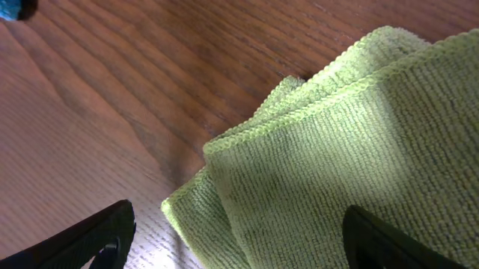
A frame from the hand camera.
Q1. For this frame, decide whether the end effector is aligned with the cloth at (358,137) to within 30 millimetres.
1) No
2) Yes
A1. 1

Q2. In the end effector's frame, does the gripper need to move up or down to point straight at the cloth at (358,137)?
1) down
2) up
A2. 2

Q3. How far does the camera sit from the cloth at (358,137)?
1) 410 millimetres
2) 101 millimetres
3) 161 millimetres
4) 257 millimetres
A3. 2

